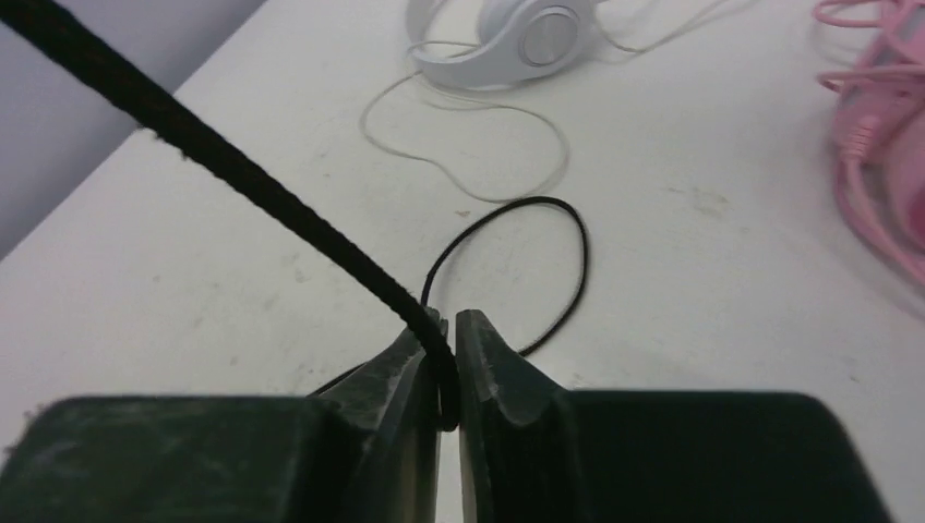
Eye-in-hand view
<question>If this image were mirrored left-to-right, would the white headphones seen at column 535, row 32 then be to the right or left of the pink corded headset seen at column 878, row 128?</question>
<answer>right</answer>
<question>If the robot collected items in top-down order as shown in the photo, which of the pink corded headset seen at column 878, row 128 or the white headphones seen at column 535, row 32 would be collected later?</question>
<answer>the pink corded headset</answer>
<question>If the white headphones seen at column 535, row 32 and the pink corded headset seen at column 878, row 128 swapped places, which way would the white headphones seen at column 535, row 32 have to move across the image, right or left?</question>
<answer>right</answer>
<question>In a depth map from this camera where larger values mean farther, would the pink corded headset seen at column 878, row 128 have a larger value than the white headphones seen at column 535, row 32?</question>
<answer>no</answer>
